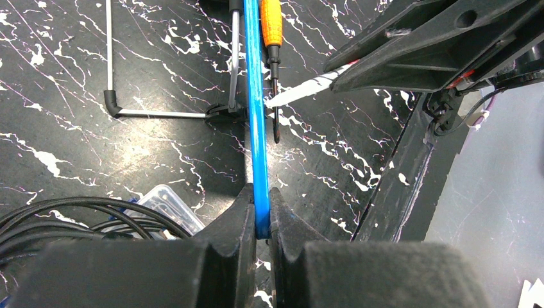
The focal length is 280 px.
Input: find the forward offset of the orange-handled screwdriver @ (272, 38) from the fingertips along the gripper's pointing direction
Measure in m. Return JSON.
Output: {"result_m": 0.237}
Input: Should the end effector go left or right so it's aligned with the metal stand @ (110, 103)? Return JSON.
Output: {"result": "left"}
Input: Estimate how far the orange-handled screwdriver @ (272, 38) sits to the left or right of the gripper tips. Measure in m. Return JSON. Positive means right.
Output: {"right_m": 0.009}
